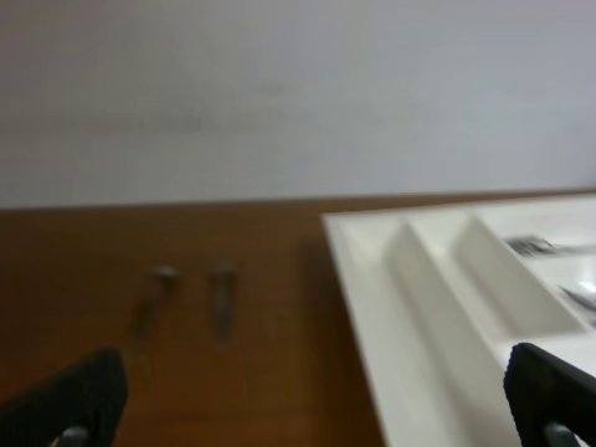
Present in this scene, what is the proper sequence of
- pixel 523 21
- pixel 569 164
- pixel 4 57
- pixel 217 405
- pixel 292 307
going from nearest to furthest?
pixel 217 405
pixel 292 307
pixel 523 21
pixel 4 57
pixel 569 164

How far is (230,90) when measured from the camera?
1.871 feet

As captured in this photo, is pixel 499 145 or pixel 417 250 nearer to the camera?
pixel 417 250

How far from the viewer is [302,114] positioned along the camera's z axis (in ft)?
1.92

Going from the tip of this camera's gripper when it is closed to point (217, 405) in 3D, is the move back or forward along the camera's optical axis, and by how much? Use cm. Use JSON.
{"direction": "forward", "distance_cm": 21.7}

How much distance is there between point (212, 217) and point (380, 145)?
10.66 inches

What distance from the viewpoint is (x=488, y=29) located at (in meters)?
0.53

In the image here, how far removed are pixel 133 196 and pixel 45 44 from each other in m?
0.23

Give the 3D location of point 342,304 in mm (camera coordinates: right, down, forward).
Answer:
(45, 83, 409)

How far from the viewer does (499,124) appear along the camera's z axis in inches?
23.03

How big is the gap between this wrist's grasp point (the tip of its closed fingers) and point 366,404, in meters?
0.24

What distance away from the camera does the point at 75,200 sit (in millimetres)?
652

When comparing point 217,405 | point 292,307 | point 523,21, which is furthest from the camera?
point 523,21

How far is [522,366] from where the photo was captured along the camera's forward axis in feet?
0.28

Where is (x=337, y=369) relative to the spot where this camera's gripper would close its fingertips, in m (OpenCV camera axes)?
(0.029, 0.088, 0.241)

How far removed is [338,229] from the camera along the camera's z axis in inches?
17.74

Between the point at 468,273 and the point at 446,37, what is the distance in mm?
320

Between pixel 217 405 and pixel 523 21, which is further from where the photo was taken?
pixel 523 21

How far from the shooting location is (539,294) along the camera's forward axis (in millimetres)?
344

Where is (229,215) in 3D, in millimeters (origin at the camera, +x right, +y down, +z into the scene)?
(-101, -12, 600)

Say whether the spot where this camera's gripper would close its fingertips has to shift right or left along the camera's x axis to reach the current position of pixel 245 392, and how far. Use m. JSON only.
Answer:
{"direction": "left", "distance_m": 0.046}

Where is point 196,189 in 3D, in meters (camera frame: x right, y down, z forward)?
(-0.157, -0.053, 0.640)

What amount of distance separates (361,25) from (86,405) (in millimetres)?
551

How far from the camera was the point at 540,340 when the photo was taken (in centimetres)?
28.9

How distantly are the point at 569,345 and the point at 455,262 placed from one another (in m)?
0.18

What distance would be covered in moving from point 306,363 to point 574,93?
21.52 inches
